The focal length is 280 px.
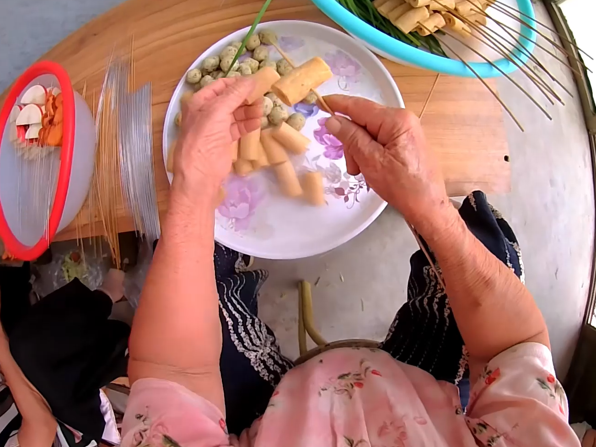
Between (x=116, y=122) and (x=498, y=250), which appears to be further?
(x=116, y=122)

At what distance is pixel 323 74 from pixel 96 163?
0.44 metres

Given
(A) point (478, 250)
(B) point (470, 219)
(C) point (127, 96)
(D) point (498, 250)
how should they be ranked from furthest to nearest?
(C) point (127, 96)
(B) point (470, 219)
(D) point (498, 250)
(A) point (478, 250)

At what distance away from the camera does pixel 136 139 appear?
0.41 m

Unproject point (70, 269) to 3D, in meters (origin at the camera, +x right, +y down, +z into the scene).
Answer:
(-0.833, 0.166, 0.772)

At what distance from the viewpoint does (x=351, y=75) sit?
0.37m

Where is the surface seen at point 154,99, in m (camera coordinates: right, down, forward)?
(-0.245, -0.211, 0.403)

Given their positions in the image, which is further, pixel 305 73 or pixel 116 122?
pixel 116 122

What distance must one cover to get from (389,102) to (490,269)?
26.7 centimetres

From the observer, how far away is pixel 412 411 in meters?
0.20

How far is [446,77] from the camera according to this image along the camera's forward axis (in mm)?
359

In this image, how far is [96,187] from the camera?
1.385 feet

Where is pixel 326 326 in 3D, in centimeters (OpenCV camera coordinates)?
(7.8, 28.2, 73.4)

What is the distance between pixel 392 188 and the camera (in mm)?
194

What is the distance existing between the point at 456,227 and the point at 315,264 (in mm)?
535

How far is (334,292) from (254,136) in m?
0.49

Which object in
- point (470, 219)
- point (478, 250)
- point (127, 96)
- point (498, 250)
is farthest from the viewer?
point (127, 96)

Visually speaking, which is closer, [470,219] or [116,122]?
[470,219]

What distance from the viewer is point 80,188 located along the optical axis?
0.42m

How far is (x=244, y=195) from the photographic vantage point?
0.40 meters

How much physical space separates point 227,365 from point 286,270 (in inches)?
17.68

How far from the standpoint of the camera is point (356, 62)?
1.189 ft

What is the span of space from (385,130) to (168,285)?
0.22 m
